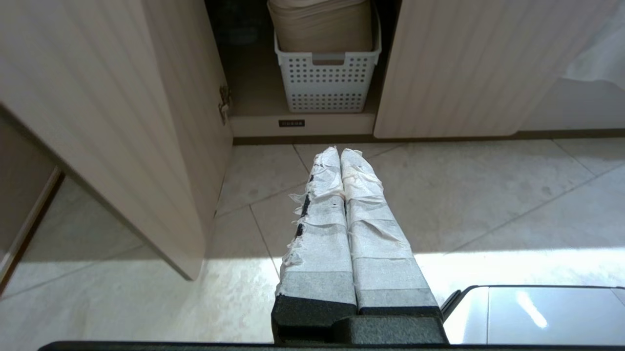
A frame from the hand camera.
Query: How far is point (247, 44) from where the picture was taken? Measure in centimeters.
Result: 113 centimeters
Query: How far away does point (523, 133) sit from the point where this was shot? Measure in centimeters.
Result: 93 centimeters
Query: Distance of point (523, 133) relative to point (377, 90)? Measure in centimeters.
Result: 46 centimeters
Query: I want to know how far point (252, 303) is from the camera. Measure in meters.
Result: 0.70 meters
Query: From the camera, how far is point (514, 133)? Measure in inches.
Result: 35 inches
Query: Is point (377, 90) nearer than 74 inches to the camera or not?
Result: yes
